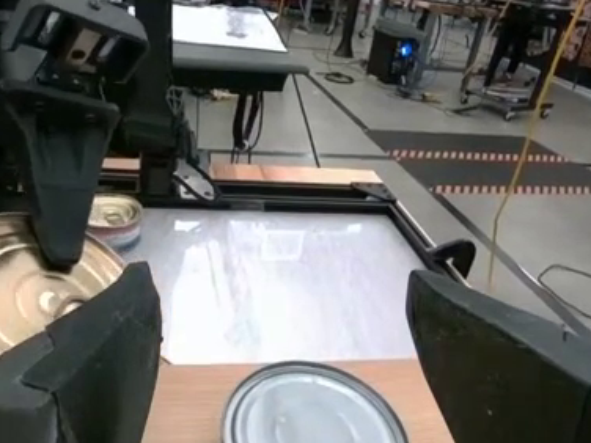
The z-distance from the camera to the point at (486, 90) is 5.36 m.
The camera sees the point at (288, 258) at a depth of 0.70 m.
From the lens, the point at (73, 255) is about 0.21 m away.
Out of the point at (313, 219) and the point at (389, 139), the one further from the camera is the point at (389, 139).
